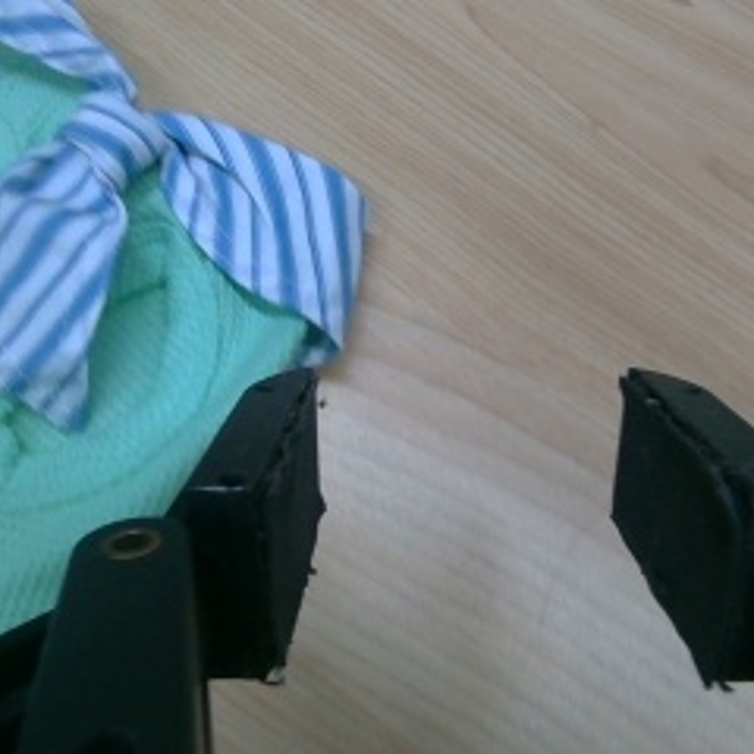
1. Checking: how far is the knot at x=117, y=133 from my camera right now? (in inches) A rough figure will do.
About 6 inches.
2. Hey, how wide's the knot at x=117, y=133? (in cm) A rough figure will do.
It measures about 2 centimeters.
